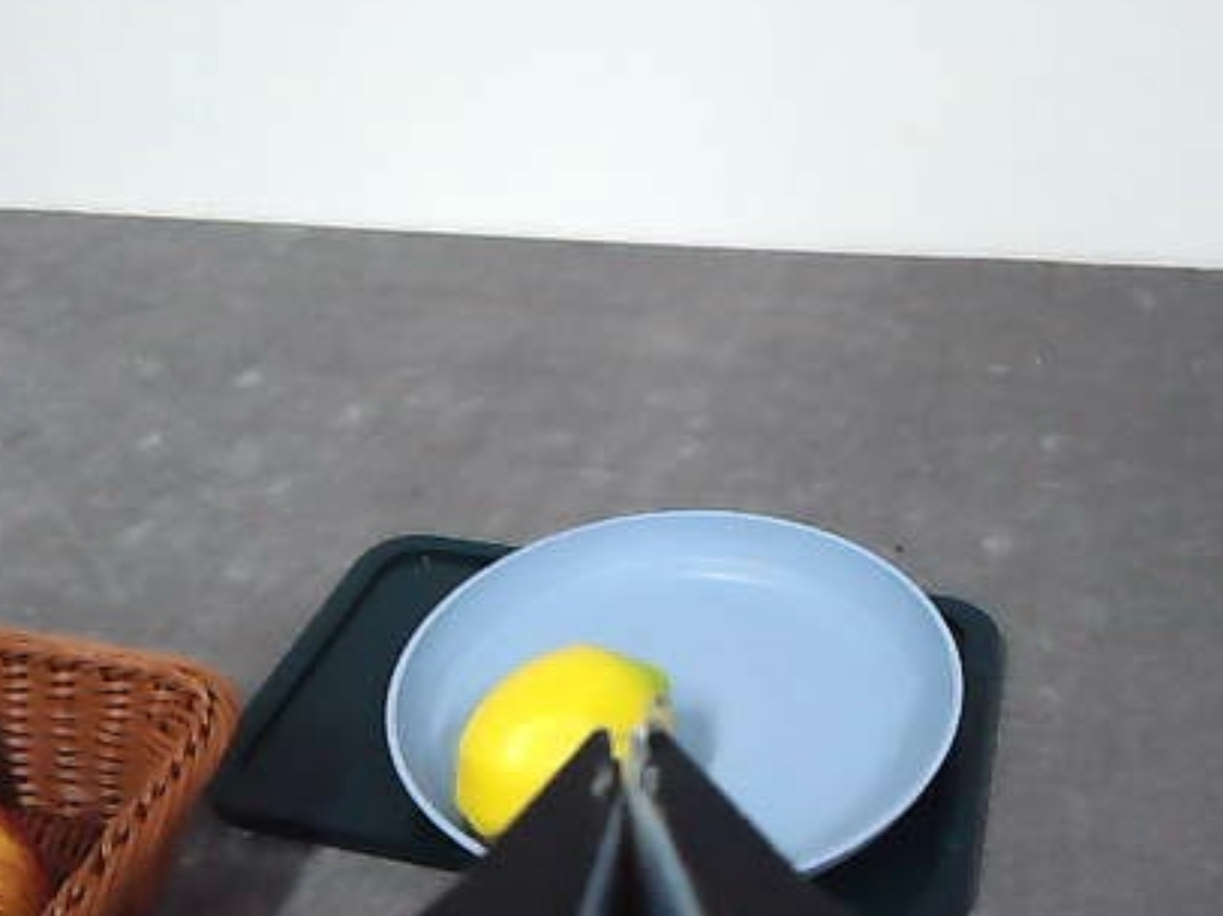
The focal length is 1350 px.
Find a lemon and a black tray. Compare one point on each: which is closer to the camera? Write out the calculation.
Lemon: at (533, 719), depth: about 41.6 cm
Black tray: at (308, 770), depth: about 48.1 cm
Compare the depths: 41.6 < 48.1
Closer: lemon
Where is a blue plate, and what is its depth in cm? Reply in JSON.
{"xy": [806, 656], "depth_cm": 50.2}
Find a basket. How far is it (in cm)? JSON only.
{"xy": [100, 740], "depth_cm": 45.6}
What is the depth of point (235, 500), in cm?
63.7
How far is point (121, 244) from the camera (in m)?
0.90
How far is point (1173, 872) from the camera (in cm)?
42.2
